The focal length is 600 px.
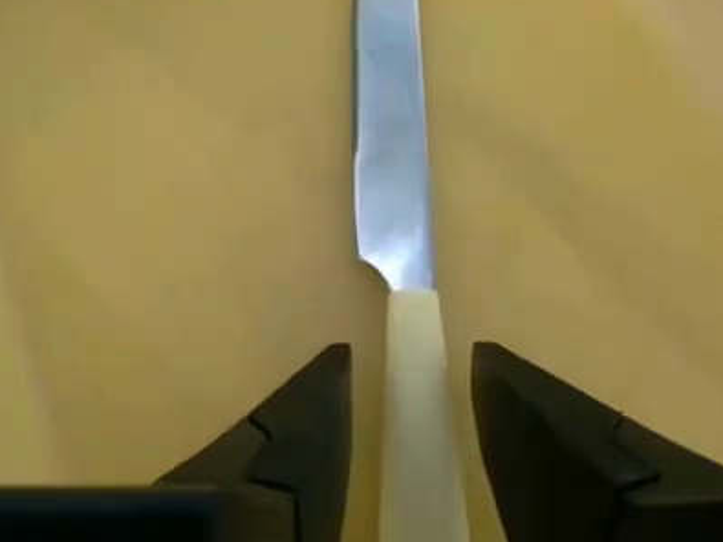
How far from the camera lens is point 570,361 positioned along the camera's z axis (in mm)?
127

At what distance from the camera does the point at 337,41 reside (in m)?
0.145

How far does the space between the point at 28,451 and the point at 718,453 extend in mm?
137

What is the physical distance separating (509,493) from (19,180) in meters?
0.116

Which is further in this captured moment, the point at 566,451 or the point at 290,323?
the point at 290,323

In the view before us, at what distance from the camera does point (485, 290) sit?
129 mm

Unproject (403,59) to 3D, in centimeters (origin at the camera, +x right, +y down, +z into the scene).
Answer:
(1.0, -5.1, 14.4)

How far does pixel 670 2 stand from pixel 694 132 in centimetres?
3.8

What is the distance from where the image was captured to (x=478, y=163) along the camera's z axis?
0.138m

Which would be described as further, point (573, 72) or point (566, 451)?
point (573, 72)

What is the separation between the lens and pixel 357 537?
0.371 feet

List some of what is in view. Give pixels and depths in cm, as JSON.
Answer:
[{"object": "metal knife", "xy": [392, 151], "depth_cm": 13.7}]

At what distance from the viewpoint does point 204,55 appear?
0.140 m

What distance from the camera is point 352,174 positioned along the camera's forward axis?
0.135 meters

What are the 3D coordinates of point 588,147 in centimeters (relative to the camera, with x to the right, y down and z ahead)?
(5.3, -2.9, 14.0)

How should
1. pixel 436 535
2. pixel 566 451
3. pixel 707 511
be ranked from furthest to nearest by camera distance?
1. pixel 436 535
2. pixel 566 451
3. pixel 707 511

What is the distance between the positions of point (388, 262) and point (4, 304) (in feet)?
0.261

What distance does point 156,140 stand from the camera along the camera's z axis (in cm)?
13.3
